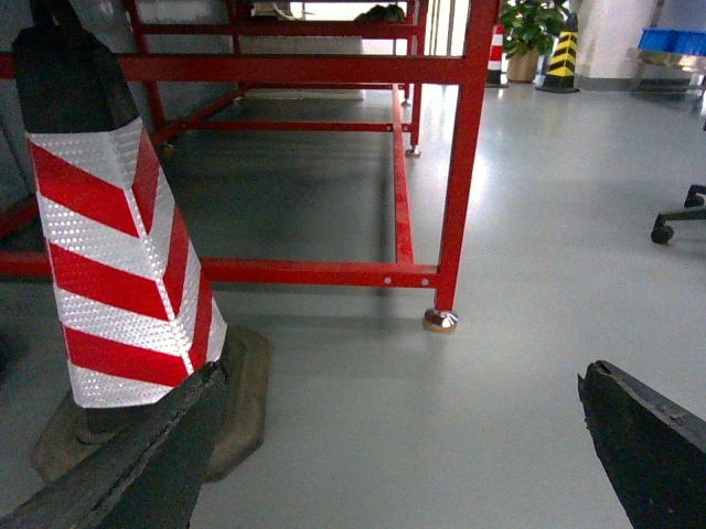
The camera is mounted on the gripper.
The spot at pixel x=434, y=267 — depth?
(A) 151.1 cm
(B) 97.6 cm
B

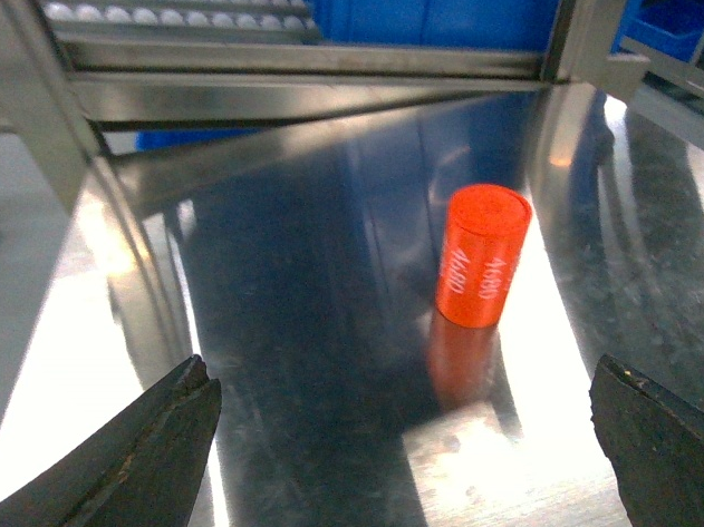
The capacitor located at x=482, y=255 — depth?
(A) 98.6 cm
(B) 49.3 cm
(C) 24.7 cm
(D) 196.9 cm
C

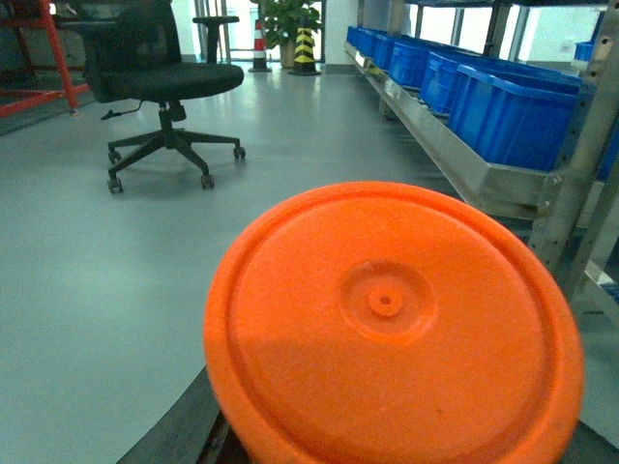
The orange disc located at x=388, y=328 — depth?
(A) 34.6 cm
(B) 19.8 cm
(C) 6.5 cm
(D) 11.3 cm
C

